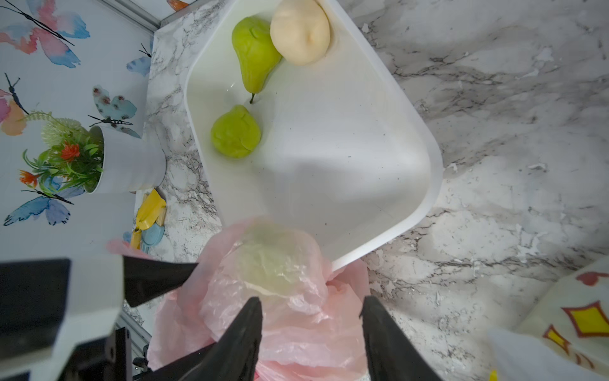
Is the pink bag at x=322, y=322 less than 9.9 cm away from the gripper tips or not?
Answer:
yes
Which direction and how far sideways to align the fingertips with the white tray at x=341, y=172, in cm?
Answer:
right 4.3
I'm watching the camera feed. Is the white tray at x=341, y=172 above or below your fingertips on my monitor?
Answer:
above
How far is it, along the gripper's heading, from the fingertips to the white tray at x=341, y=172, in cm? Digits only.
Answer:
19.2
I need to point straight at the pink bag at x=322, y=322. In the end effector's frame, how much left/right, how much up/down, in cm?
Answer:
right 1.0 / down 5.3
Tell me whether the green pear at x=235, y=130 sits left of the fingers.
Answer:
yes
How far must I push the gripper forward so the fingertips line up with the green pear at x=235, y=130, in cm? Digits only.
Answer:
24.2
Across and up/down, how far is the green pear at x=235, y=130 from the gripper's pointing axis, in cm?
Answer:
left 10.2 / up 2.3
